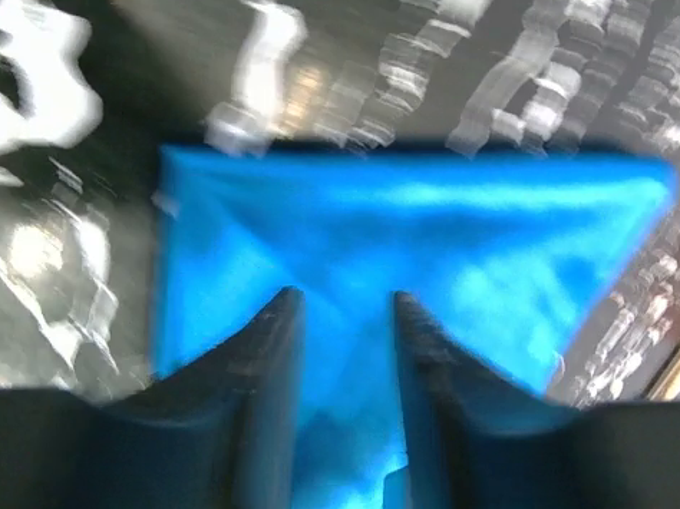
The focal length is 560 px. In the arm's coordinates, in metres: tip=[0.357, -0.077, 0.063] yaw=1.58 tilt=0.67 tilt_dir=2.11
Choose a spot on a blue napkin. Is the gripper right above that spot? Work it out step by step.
Blue napkin: pixel (510, 244)
Where the gripper would land: (275, 232)
Gap right in the image ≈ 0.110 m
Gap up in the image ≈ -0.041 m
Image right, in the arm's axes = (cos(yaw), sin(yaw)) = (cos(1.58), sin(1.58)) = (-0.009, 1.000)
Image up, in the arm's axes = (-sin(yaw), cos(yaw)) = (-1.000, -0.009)
Move = gap right * image right + gap up * image up = 0.110 * (-0.009, 1.000) + (-0.041) * (-1.000, -0.009) = (0.040, 0.110) m
Target = tip + move = (0.357, -0.077) + (0.040, 0.110) = (0.397, 0.033) m
Length of the move = sqrt(0.040^2 + 0.110^2) = 0.117 m
Lined up (within 0.02 m)? 0.117 >= 0.02, so no
